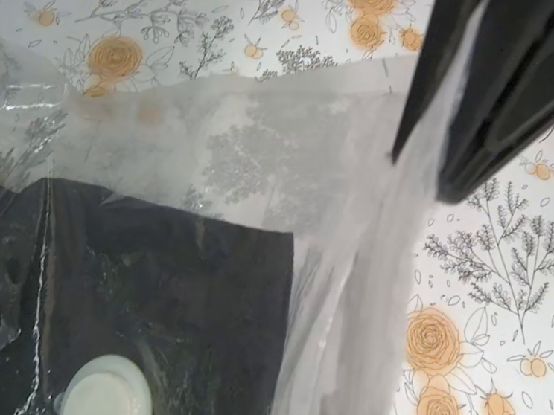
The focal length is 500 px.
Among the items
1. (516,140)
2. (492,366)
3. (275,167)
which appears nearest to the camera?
(516,140)

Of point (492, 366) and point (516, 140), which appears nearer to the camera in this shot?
point (516, 140)

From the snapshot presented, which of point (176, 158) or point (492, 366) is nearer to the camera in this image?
point (492, 366)

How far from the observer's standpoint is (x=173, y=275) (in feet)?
0.952

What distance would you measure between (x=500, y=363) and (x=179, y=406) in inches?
7.75

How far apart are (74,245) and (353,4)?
0.939 feet

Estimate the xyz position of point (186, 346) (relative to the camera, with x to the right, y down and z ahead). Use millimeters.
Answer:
(-46, 69, 276)

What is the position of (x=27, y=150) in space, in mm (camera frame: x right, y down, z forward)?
(-168, -37, 361)

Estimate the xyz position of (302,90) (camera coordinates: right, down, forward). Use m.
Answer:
(0.021, -0.085, 0.381)

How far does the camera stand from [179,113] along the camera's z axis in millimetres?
371

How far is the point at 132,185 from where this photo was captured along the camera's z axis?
1.140ft

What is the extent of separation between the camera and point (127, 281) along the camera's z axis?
0.291 meters

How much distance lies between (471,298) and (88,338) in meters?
0.235

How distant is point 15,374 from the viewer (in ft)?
0.905

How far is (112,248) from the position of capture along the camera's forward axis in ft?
0.978

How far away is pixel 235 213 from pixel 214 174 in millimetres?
31

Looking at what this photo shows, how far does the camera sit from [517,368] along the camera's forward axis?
310 mm

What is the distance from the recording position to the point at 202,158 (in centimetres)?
35.7

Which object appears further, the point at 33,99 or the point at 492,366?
the point at 33,99

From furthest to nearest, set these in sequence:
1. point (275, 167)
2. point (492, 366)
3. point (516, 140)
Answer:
point (275, 167) → point (492, 366) → point (516, 140)

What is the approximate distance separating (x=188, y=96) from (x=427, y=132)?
30.3 cm

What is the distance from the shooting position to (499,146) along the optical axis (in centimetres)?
9.2

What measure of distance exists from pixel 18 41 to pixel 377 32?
28.1 cm
